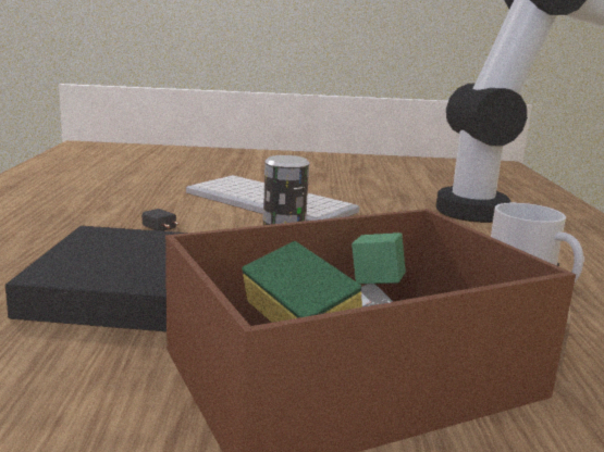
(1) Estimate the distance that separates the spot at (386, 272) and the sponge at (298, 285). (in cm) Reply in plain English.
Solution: Straight-line distance, the spot at (386, 272) to the sponge at (298, 285): 13.1 cm.
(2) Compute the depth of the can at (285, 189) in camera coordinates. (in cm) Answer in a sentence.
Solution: The can at (285, 189) has a depth from the camera of 88.8 cm.
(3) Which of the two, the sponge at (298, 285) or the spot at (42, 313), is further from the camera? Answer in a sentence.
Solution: Of the sponge at (298, 285) and the spot at (42, 313), the one sitting further away is the spot at (42, 313).
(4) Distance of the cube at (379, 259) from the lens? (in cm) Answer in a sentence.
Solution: Seen from the camera, the cube at (379, 259) lies at a depth of 59.5 cm.
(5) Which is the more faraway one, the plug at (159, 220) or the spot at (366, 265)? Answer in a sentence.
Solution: Looking at the plug at (159, 220) and the spot at (366, 265), the one further back is the plug at (159, 220).
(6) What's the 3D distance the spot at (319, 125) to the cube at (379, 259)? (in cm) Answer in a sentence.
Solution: The Euclidean distance from the spot at (319, 125) to the cube at (379, 259) measures 102.7 cm.
